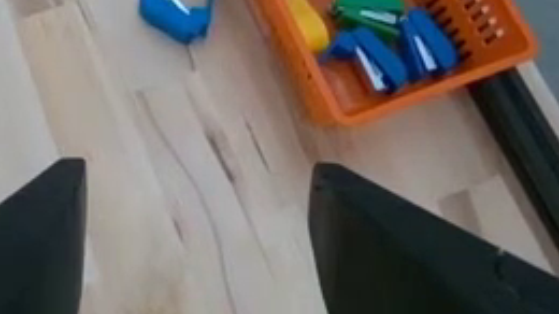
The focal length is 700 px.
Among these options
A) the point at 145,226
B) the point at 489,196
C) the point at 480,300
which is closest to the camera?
the point at 480,300

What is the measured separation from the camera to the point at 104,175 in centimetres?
35.7

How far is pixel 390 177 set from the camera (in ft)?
1.30

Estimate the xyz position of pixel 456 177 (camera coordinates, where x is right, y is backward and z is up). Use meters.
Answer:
(0.092, -0.405, -0.009)

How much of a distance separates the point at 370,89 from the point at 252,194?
0.09 m

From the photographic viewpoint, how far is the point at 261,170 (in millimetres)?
379

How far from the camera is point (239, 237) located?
1.206ft

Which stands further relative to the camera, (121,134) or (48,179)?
(121,134)

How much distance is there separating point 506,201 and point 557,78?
1.15 meters

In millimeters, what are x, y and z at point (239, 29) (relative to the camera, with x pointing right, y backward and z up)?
(-23, -397, 73)

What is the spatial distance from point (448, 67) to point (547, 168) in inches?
2.84

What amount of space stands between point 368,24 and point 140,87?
130 mm

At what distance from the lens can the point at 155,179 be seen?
1.193 feet

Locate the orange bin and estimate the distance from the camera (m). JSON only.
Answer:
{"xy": [456, 3], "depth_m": 0.398}

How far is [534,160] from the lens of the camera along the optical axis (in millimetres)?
406

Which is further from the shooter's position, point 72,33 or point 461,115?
point 461,115

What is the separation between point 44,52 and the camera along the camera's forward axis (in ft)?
1.20

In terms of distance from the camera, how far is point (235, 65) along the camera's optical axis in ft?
1.28
